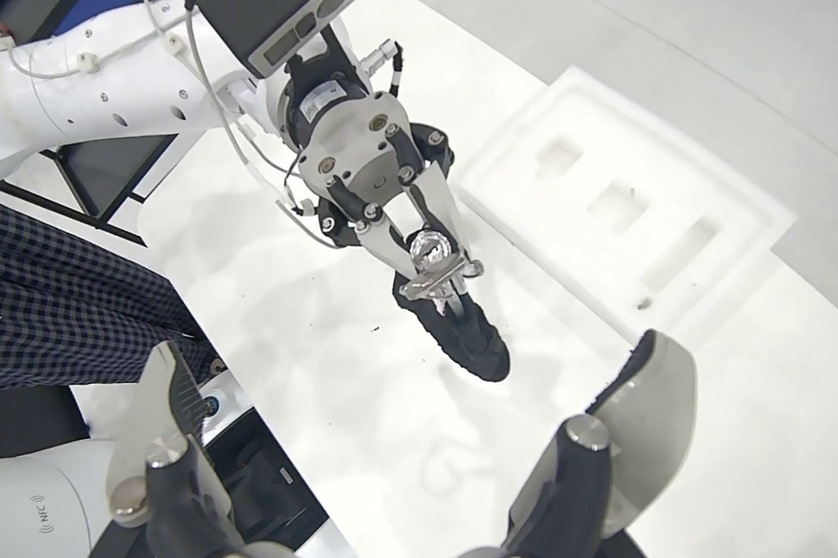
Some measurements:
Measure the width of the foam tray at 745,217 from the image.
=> About 21.6 cm
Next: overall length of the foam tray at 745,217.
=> About 31.3 cm
